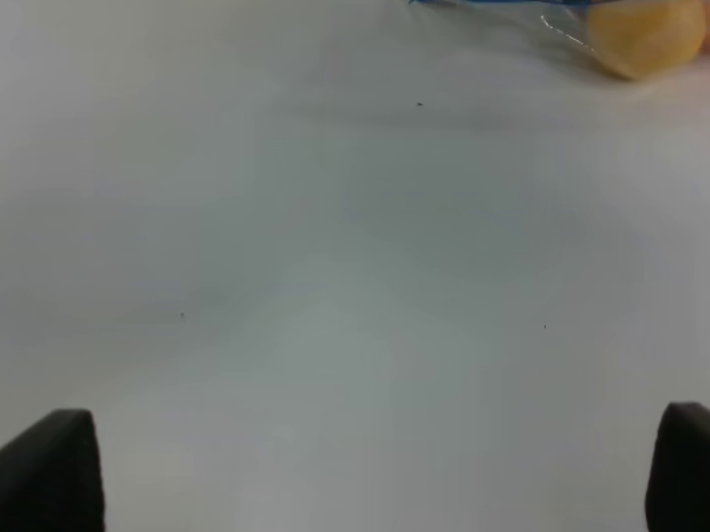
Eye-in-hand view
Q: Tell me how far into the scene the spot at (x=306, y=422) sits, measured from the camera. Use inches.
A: It's roughly 13.1 inches from the lens.
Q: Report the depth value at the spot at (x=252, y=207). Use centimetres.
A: It's about 40.2 centimetres away.
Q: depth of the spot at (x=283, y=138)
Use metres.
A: Roughly 0.434 metres from the viewpoint.
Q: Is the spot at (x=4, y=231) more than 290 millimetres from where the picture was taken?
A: Yes
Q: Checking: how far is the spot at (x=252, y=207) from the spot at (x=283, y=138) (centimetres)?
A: About 5.2 centimetres, straight-line.
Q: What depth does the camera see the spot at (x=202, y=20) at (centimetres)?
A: About 49.4 centimetres.
